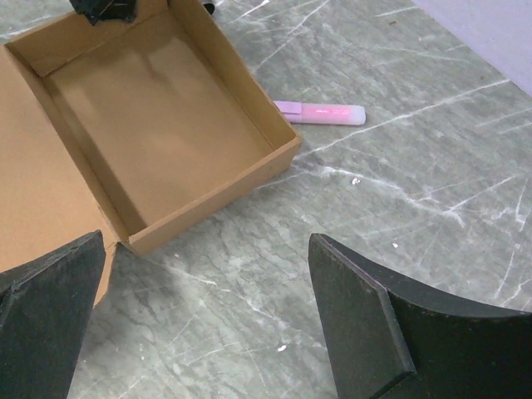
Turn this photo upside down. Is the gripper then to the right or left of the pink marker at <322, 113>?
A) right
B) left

A) right

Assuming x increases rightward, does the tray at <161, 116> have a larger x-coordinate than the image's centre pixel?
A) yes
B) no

B) no

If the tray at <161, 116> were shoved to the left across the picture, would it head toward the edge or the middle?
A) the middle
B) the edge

B) the edge

